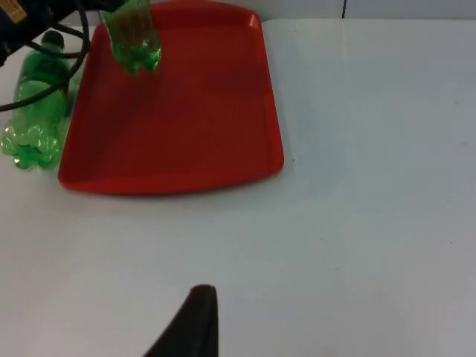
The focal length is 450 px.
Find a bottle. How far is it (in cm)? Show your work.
Position in the image: (136, 47)
Edges: (110, 42), (156, 31)
Size in the image = sqrt((156 - 110)**2 + (42 - 31)**2) = 47 px
True size ~ 5.7 cm
Distance from the camera = focal length * true size / size in the image = 450 * 5.7 / 47 = 54.6 cm
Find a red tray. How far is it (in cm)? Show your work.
Position in the image: (190, 126)
Edges: (76, 107), (271, 87)
Size in the image = sqrt((271 - 76)**2 + (107 - 87)**2) = 196 px
True size ~ 25.4 cm
Distance from the camera = focal length * true size / size in the image = 450 * 25.4 / 196 = 58.3 cm
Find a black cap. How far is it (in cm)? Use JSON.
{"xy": [53, 37], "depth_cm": 64.4}
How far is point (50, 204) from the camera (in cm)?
50.0
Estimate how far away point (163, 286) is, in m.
0.429
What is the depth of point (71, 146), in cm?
54.4
